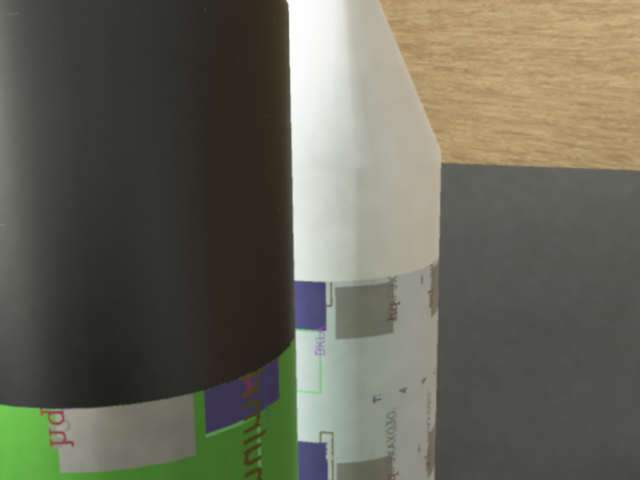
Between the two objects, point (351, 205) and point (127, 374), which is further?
point (351, 205)

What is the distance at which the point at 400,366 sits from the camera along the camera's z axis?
0.959ft

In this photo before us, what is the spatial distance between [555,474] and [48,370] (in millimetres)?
350

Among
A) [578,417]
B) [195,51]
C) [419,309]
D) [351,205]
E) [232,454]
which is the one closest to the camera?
[195,51]

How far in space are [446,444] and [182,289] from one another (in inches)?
13.76

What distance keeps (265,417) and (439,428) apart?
0.334 metres

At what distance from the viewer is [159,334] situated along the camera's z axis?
0.176 meters

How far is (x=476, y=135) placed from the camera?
3.417 metres

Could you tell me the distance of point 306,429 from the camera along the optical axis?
11.44 inches

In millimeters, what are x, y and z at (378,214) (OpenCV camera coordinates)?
(18, -8, 276)

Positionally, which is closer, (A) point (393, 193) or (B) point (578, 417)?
(A) point (393, 193)

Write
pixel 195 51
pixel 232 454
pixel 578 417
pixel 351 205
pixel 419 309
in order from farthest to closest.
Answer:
1. pixel 578 417
2. pixel 419 309
3. pixel 351 205
4. pixel 232 454
5. pixel 195 51

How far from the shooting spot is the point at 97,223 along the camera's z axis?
0.549 ft

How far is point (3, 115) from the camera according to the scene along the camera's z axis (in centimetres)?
16.2

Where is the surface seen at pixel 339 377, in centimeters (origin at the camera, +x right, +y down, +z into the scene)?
(0.6, 4.4, 28.5)

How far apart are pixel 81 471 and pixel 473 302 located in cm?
59.4

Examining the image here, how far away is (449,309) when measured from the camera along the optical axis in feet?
2.389

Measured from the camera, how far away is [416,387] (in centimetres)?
30.0

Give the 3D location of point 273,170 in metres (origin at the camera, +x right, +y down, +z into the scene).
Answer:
(-0.010, -0.015, 0.191)

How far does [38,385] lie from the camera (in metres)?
0.175

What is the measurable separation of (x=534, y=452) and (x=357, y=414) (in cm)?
23.0

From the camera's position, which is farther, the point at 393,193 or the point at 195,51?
the point at 393,193

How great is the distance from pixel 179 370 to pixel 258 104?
0.057m
